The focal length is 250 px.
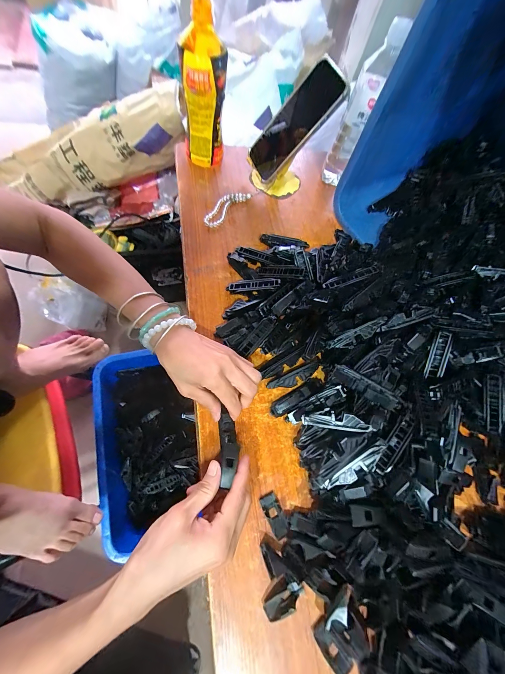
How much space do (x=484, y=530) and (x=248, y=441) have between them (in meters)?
0.283

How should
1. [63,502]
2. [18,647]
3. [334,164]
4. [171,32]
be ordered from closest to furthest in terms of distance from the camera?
[18,647] → [63,502] → [334,164] → [171,32]

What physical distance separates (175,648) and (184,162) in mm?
1110

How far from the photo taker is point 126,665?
1.889 feet

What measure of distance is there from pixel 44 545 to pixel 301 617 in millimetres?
374

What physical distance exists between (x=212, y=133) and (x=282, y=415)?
1.557ft

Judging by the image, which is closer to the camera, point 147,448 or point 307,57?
point 147,448

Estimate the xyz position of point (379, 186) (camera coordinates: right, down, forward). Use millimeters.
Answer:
(232, -276, 459)

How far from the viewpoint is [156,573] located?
0.191 metres

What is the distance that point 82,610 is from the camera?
0.644 ft

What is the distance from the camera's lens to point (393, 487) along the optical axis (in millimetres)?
261

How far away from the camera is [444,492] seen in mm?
289

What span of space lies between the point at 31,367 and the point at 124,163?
0.564 metres

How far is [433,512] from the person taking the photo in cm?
25.8

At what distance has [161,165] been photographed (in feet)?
2.287

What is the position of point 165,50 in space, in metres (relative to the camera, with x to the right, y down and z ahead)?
(-0.294, -0.965, 0.845)

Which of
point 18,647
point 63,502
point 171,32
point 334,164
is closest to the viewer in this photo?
point 18,647

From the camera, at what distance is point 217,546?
0.648 ft

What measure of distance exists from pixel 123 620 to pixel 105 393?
1.636ft

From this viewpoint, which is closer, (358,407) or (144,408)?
(358,407)

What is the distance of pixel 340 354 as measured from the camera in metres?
0.348

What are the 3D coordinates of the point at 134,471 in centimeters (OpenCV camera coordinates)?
(-27.3, 31.0, 57.9)

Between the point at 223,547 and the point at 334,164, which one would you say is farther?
the point at 334,164
